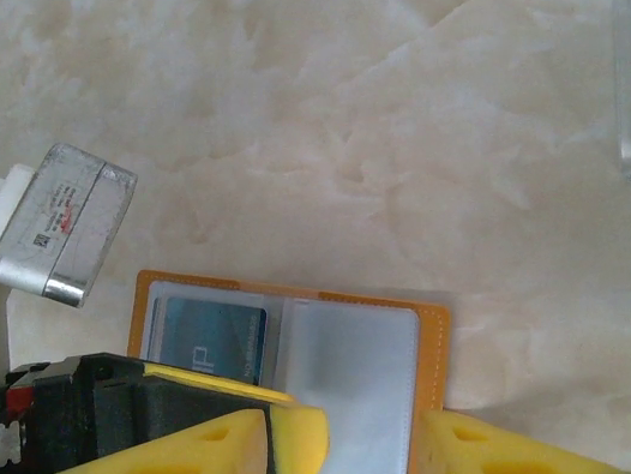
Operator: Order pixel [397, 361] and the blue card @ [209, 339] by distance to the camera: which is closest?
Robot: Pixel [397, 361]
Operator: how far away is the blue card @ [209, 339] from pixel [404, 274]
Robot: Approximately 9.5 cm
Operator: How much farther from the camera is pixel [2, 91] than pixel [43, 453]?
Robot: Approximately 21.9 cm
